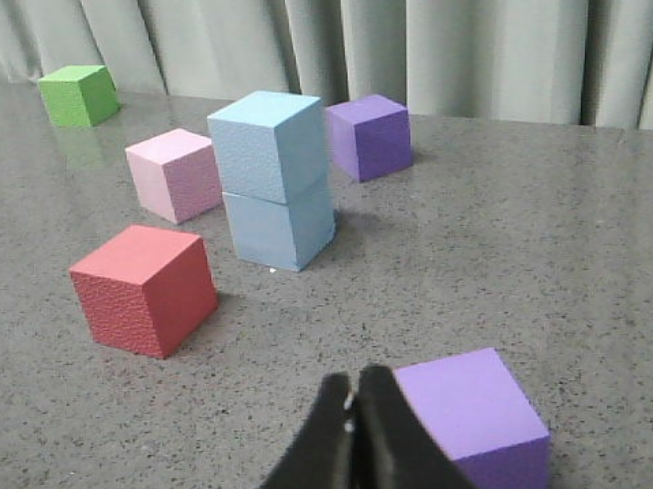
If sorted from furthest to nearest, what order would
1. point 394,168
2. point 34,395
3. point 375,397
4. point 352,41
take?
point 352,41
point 394,168
point 34,395
point 375,397

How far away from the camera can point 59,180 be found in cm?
72.4

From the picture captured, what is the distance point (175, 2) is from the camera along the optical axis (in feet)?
2.895

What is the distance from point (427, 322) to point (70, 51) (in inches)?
30.10

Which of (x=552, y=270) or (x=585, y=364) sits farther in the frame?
(x=552, y=270)

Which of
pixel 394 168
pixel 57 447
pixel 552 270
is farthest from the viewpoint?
pixel 394 168

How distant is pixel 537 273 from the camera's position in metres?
0.482

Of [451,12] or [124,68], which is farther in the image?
[124,68]

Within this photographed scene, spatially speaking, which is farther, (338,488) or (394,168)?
(394,168)

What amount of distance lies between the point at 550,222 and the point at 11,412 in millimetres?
409

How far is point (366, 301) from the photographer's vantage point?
0.475 m

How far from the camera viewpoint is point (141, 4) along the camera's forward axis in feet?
2.986

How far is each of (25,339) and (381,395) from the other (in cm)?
44.4

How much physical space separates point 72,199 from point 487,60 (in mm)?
467

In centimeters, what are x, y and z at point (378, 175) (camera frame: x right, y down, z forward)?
(5.0, -6.7, 64.6)

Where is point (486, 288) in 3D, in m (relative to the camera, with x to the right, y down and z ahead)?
(0.113, 0.031, 0.473)

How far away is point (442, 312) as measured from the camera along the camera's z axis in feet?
1.491

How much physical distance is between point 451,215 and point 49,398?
33.4 cm

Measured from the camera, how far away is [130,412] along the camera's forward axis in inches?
16.09

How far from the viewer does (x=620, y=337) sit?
413mm

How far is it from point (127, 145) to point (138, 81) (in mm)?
198

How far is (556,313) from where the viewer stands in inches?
17.31

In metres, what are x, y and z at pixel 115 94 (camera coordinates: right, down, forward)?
(-0.277, -0.197, 0.894)
